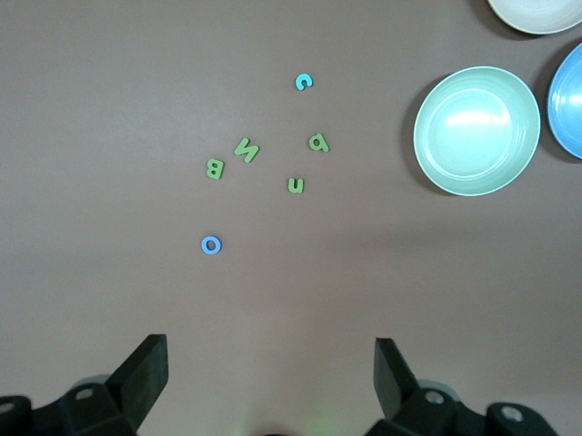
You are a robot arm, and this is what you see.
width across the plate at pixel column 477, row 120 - 196 millimeters
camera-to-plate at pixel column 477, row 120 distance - 566 millimeters
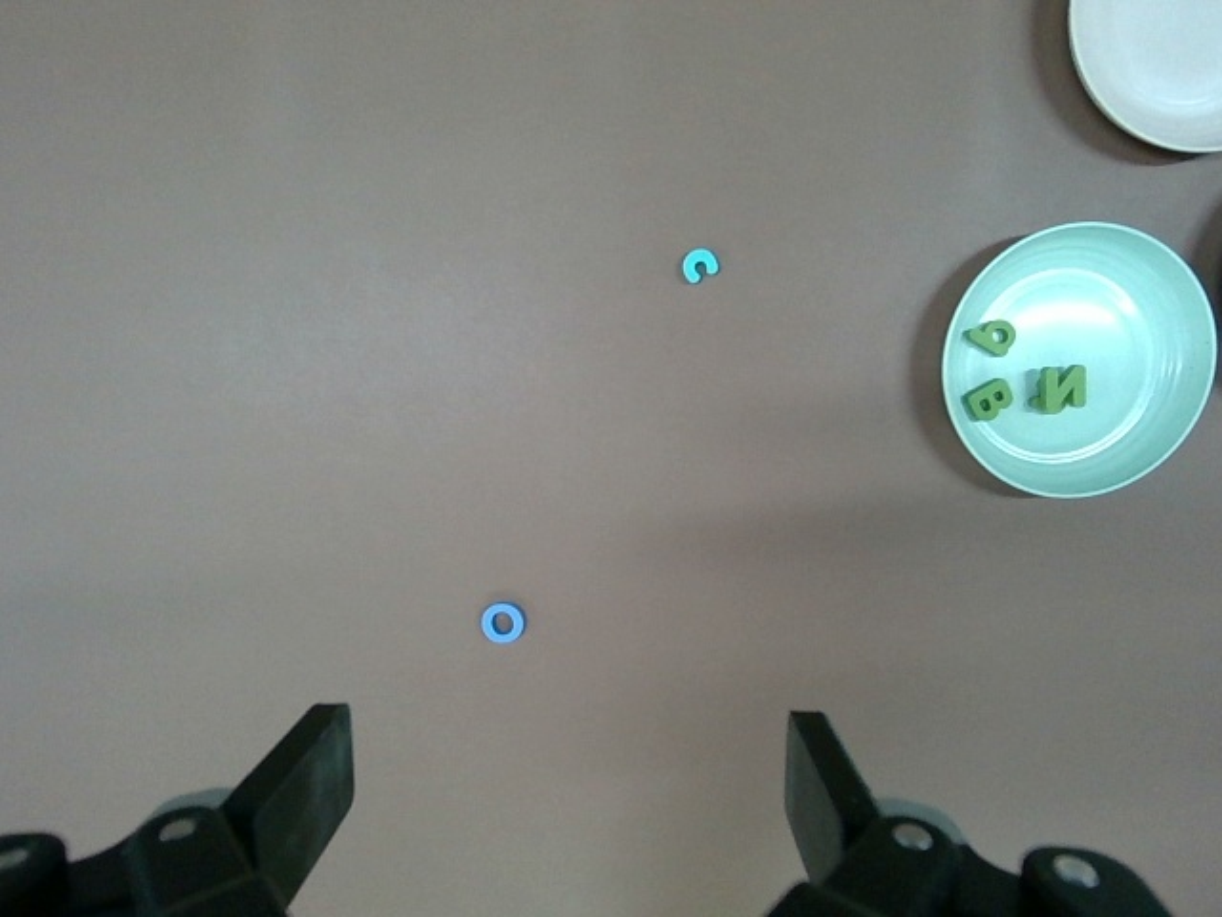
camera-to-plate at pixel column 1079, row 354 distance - 553 millimeters
